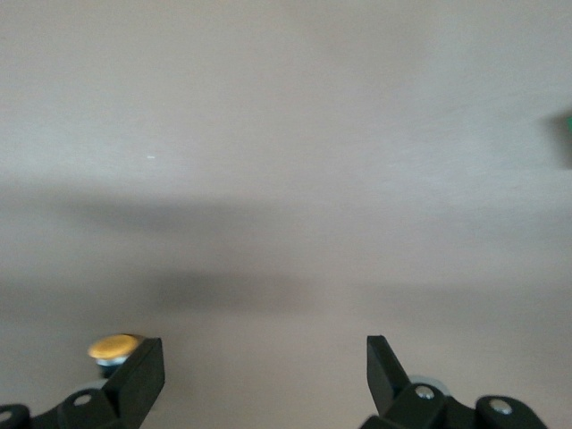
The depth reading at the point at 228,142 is 32.2 centimeters.
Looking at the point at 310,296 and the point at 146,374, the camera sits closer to the point at 146,374.
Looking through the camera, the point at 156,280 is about 33.8 centimeters away.
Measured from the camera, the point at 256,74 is 31.5 centimeters away.
